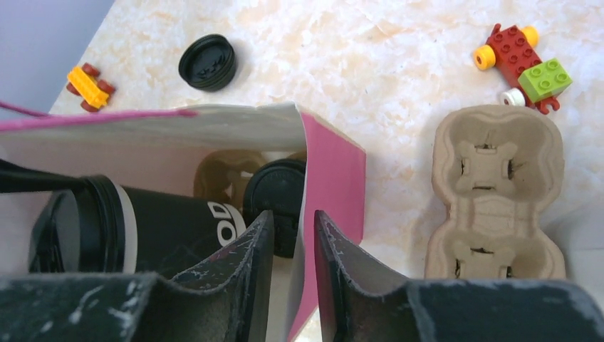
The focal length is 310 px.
Q: Looking at the image, is the round black lid at pixel (208, 60) situated on the gripper's left or right?
A. right B. left
A: B
Q: How far does the TCP still need to travel forward to reach the level of the round black lid at pixel (208, 60)?
A. 380mm B. 205mm
A: A
